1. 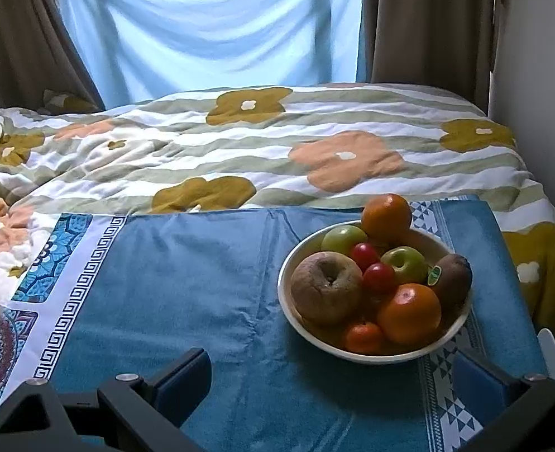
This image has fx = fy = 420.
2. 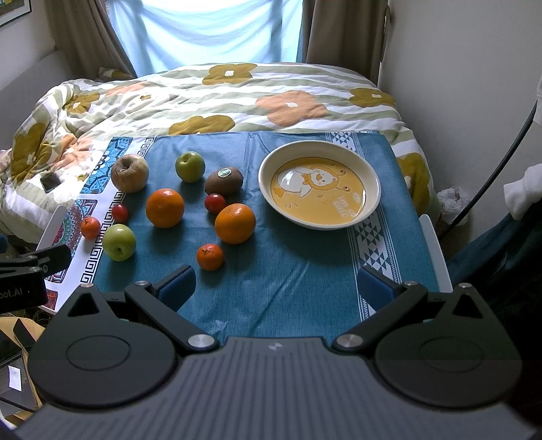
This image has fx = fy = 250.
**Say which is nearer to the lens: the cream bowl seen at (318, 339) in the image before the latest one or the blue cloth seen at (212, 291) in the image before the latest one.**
cream bowl

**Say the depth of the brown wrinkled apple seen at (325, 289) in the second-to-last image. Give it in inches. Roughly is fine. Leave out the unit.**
15

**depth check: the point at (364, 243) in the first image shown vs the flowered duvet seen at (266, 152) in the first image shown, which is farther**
flowered duvet seen at (266, 152) in the first image shown

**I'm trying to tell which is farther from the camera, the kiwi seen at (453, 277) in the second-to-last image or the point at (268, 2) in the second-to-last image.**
point at (268, 2) in the second-to-last image

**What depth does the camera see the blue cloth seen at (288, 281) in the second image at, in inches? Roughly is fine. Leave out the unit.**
13

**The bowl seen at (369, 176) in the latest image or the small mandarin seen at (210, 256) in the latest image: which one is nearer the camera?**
small mandarin

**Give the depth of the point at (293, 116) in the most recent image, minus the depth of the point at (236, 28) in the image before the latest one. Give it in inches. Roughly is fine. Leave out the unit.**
-27

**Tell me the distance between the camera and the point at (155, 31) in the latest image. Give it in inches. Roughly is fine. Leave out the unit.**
50

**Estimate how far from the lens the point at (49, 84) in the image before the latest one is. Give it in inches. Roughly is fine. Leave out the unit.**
67

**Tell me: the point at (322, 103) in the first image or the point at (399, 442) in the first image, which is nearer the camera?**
point at (399, 442) in the first image

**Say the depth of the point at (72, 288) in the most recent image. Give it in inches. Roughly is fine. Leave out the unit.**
11

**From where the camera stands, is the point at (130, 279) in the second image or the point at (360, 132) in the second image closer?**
point at (130, 279) in the second image

